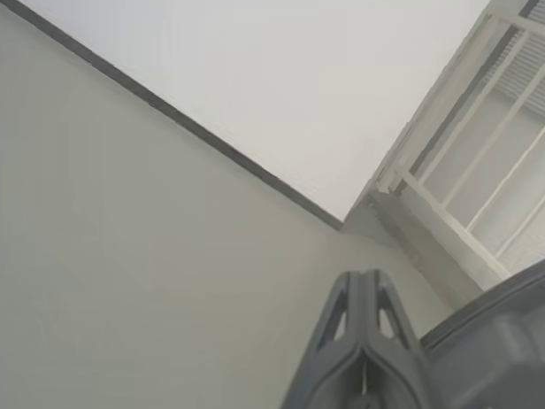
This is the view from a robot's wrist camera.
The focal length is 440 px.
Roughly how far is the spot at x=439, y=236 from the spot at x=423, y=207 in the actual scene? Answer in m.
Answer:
approx. 0.14 m
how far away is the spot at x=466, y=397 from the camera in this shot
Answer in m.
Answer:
approx. 0.18 m
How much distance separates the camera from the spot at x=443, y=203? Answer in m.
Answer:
approx. 1.48 m
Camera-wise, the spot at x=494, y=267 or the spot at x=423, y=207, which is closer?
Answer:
the spot at x=494, y=267
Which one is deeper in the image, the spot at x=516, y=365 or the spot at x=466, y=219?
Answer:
the spot at x=466, y=219
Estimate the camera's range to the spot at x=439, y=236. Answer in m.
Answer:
approx. 1.46 m
